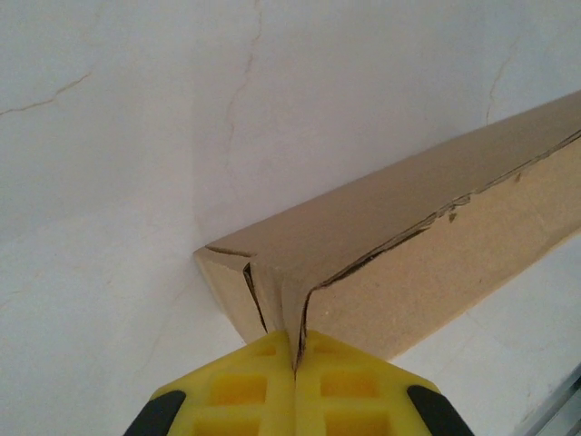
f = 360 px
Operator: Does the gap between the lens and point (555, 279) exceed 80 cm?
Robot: no
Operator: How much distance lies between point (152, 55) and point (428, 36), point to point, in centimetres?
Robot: approx 27.4 cm
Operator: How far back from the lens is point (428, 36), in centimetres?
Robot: 36.7 cm from the camera.
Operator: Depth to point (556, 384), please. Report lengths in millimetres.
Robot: I'd estimate 345 mm.
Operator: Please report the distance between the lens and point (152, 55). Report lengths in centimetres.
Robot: I'd estimate 27.2 cm.
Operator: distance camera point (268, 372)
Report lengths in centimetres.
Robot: The depth is 7.2 cm.
